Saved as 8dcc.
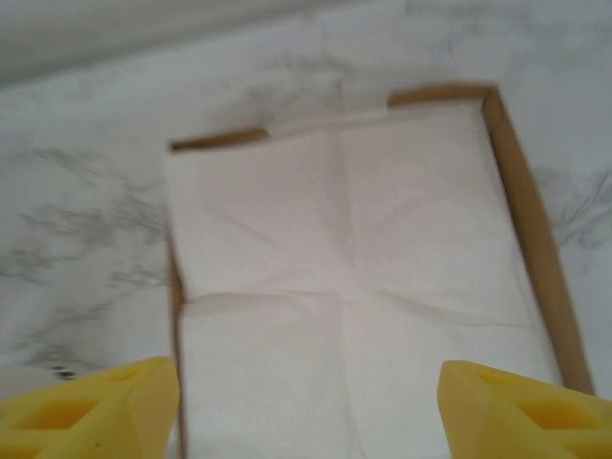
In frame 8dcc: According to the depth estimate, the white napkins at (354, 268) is 22.2 centimeters from the camera.
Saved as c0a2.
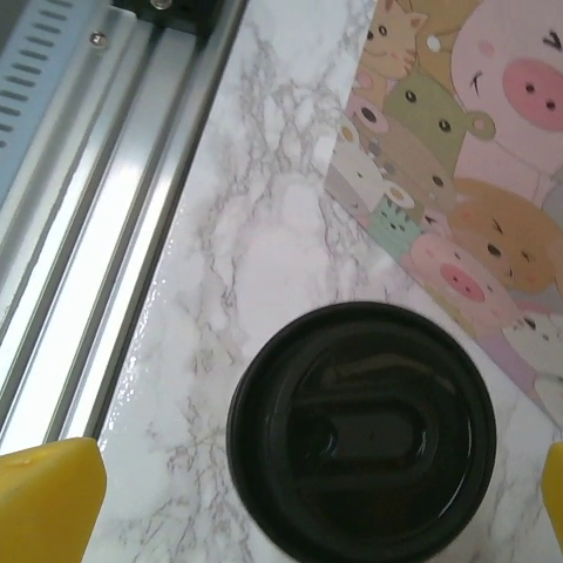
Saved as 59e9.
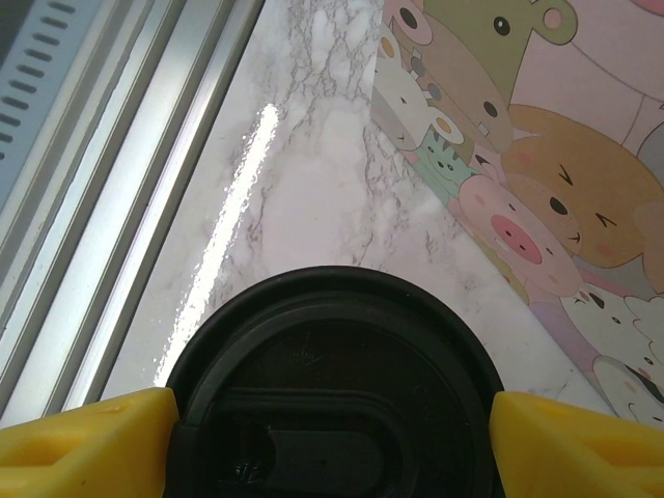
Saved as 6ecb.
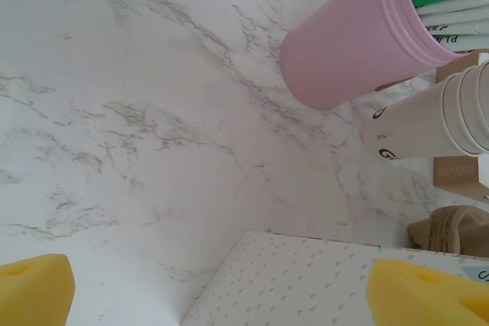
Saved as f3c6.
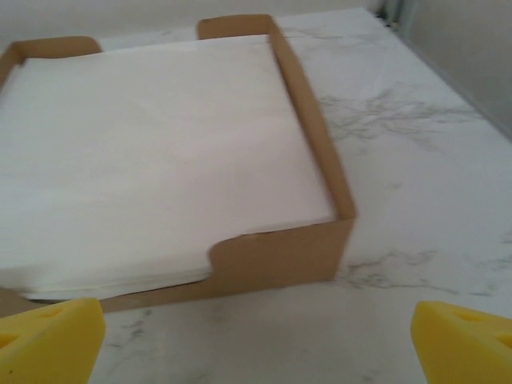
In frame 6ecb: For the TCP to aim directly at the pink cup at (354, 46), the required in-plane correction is 11.7 centimeters to the right and 2.8 centimeters up.
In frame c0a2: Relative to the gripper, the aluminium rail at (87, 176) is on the left.
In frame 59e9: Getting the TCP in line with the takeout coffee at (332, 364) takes 0.0 centimeters to the left and 1.0 centimeters up.
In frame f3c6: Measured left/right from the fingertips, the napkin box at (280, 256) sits 1.0 centimeters to the right.
